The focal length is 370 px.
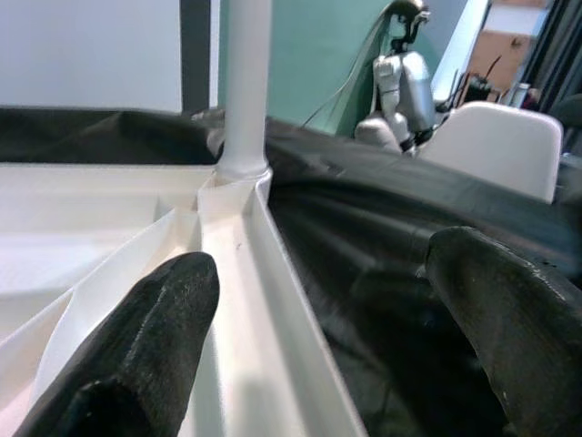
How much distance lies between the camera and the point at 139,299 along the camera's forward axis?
0.230ft

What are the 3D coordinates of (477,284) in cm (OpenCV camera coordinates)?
(4.1, 1.5, 8.2)

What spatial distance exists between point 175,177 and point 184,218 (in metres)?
0.042

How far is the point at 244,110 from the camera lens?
0.272m

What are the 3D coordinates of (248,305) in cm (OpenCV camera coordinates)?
(-2.4, 4.6, 19.7)

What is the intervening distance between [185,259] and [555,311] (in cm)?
7.8

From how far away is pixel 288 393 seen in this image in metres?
0.154

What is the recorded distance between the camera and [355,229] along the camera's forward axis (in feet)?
0.938

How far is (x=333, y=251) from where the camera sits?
10.67 inches

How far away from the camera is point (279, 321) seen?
186 mm

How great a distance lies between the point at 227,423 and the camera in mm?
139

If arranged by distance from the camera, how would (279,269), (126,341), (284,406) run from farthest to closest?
(279,269) → (284,406) → (126,341)

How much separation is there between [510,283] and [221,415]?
0.387ft

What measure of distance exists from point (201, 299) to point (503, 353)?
0.066 metres

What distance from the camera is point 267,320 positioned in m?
0.189

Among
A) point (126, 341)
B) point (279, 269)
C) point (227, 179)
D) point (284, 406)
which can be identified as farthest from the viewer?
point (227, 179)

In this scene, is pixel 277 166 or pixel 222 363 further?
pixel 277 166

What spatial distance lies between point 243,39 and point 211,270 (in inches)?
8.31

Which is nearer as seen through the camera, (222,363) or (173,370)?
(173,370)

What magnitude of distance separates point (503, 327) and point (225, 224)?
209 mm

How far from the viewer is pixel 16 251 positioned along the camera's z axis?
22.7 cm

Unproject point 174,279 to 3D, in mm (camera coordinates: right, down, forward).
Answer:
(-25, 13, 78)

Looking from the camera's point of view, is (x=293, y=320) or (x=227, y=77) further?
(x=227, y=77)
